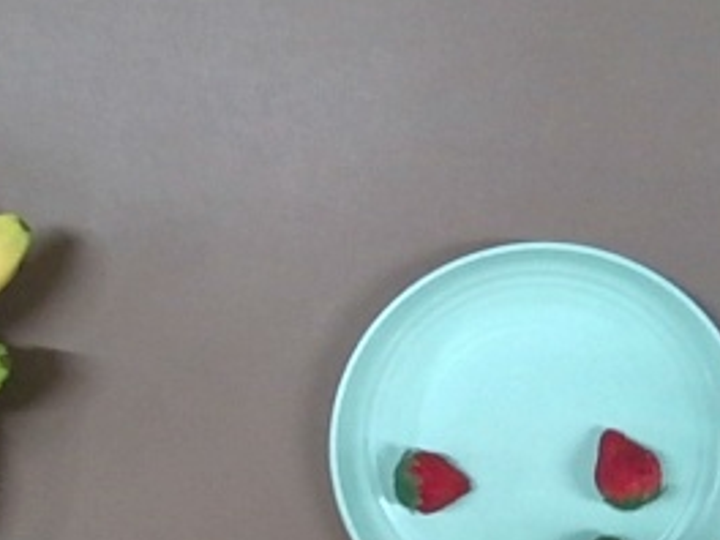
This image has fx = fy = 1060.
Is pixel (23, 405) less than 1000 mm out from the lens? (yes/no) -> Yes
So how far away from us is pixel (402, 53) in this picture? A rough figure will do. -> Around 523 mm
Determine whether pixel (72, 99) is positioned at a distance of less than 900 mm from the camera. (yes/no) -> Yes
